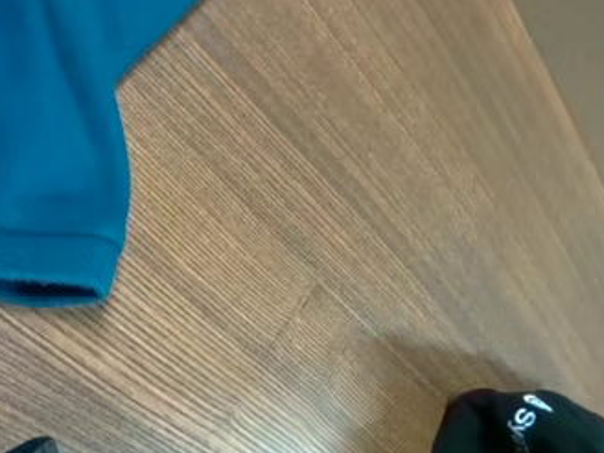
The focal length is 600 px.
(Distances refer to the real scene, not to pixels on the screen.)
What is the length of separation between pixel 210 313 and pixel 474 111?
0.236 meters

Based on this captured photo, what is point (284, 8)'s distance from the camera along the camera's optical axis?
0.990 feet

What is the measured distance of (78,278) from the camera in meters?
0.194

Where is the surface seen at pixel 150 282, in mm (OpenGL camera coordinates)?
(-61, -23, -247)

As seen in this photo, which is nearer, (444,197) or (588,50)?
(444,197)

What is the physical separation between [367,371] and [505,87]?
0.773 ft

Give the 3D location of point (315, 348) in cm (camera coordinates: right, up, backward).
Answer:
(0.7, -6.1, -29.8)

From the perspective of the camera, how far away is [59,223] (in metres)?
0.203

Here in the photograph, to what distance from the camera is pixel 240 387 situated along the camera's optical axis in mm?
269

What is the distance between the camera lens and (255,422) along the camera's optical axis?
0.894 ft

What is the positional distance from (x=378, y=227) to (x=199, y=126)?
117mm

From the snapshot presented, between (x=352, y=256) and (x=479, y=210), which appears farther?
(x=479, y=210)

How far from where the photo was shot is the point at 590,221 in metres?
0.498

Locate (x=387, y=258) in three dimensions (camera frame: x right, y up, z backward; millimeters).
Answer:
(49, -18, -335)

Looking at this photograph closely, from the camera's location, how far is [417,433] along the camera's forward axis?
340 millimetres

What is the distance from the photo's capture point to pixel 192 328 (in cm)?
25.7

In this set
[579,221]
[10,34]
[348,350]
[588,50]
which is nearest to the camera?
[10,34]

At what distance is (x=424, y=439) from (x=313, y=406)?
0.091 m

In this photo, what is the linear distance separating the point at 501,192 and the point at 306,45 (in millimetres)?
186

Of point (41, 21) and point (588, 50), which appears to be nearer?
point (41, 21)

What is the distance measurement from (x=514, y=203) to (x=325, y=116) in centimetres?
18.4

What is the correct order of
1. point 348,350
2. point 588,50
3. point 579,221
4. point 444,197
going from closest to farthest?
point 348,350 < point 444,197 < point 588,50 < point 579,221

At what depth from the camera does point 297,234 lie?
296mm
